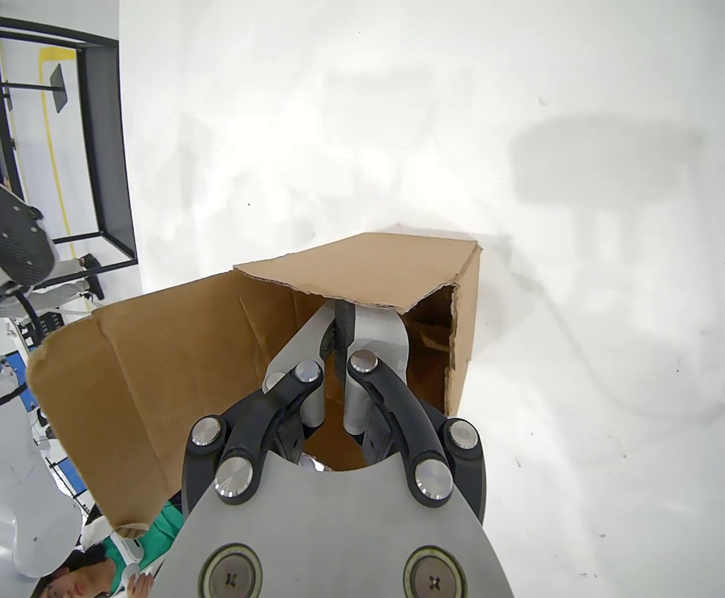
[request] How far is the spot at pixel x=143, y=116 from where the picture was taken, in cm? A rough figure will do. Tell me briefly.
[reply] Approximately 28 cm.
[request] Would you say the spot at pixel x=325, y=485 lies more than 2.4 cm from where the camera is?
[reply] Yes
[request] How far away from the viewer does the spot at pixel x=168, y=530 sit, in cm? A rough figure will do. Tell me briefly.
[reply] About 108 cm.
